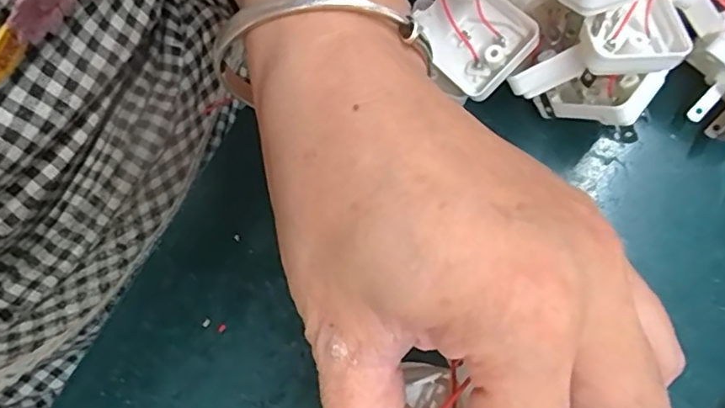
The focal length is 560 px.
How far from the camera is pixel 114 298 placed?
0.304 m

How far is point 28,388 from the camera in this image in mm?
325

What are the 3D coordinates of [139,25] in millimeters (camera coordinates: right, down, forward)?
(-99, -79, 251)

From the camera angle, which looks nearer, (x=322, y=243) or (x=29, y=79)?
(x=322, y=243)

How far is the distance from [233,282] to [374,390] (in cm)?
12.8

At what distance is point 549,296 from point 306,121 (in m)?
0.065

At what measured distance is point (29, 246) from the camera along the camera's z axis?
0.910 ft

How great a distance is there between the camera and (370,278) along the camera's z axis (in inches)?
4.74

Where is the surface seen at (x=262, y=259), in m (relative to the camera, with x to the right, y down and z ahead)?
(-0.045, 0.025, 0.253)

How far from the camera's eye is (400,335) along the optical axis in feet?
0.433

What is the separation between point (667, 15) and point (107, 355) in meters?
0.270

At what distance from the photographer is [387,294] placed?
120mm

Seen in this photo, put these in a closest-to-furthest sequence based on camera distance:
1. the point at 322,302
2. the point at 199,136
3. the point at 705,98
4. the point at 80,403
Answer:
the point at 322,302 < the point at 80,403 < the point at 705,98 < the point at 199,136

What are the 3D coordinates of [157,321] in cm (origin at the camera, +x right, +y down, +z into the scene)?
(-9.0, 5.2, 24.7)

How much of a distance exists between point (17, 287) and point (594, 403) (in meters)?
0.261

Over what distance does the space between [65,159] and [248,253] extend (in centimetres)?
8.9

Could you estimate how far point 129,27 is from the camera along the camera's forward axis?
0.811ft

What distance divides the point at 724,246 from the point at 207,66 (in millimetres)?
282

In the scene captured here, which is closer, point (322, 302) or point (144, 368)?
point (322, 302)

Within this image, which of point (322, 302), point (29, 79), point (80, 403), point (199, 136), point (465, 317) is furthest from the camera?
point (199, 136)

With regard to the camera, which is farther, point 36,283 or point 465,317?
point 36,283

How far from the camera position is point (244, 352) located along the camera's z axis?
9.62 inches

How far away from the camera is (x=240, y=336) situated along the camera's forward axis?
246 millimetres
